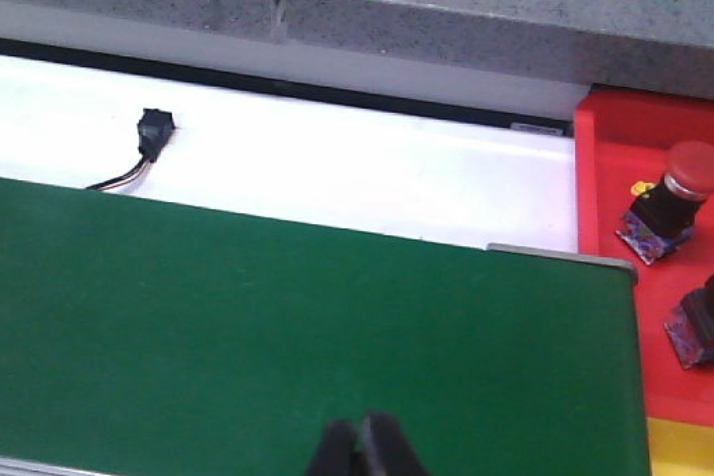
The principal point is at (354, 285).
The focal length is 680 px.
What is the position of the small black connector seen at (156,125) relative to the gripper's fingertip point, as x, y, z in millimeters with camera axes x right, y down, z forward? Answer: -144, -145, 365
